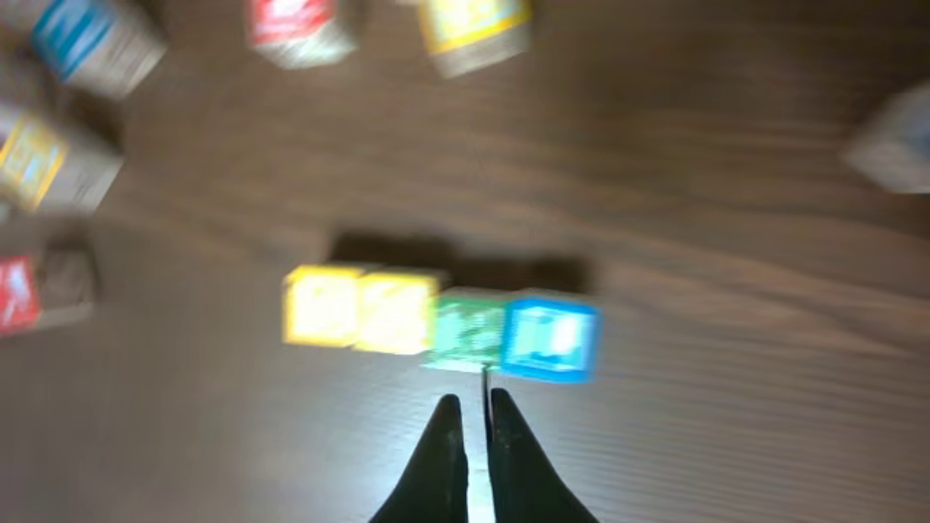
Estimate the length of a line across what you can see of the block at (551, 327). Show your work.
Physical size ≈ 3.1 cm
Edges: (546, 379), (555, 298)
Apparent size = √((555 − 546)² + (379 − 298)²) = 81 px
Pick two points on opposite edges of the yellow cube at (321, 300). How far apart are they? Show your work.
Physical size ≈ 3.2 cm
Edges: (319, 344), (324, 266)
Apparent size = √((324 − 319)² + (344 − 266)²) = 78 px
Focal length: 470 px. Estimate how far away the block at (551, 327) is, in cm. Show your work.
Distance from the camera = focal length × physical size ÷ apparent size = 470 × 3.1 ÷ 81 = 18.0 cm
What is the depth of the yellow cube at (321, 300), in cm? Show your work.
Distance from the camera = focal length × physical size ÷ apparent size = 470 × 3.2 ÷ 78 = 19.3 cm
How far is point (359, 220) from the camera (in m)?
0.22
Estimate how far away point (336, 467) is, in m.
0.23
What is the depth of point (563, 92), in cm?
20.2
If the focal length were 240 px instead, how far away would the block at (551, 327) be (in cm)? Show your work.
Distance from the camera = focal length × physical size ÷ apparent size = 240 × 3.1 ÷ 81 = 9.2 cm
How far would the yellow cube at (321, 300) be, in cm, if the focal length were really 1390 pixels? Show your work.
Distance from the camera = focal length × physical size ÷ apparent size = 1390 × 3.2 ÷ 78 = 57.0 cm
